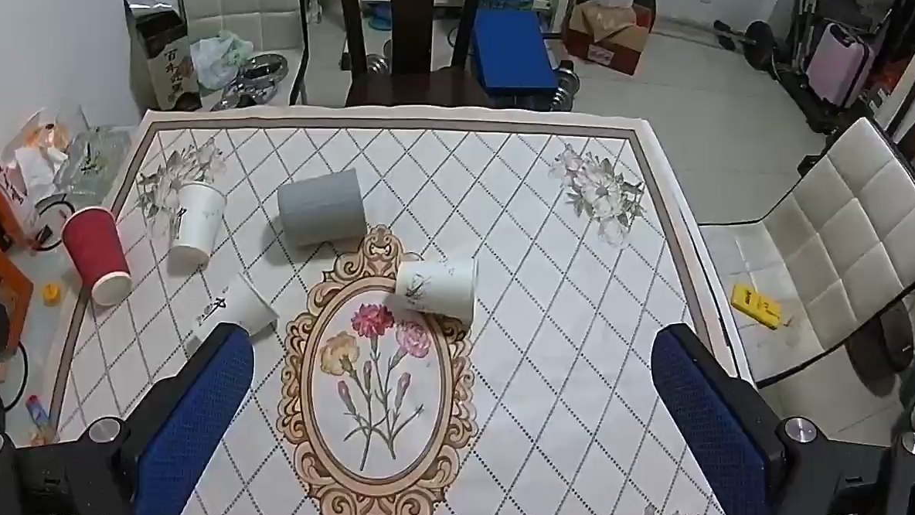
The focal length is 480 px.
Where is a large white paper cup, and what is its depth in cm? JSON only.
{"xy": [437, 288], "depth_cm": 49.7}
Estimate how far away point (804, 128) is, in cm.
213.0
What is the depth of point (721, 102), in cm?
215.7
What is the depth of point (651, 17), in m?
2.092
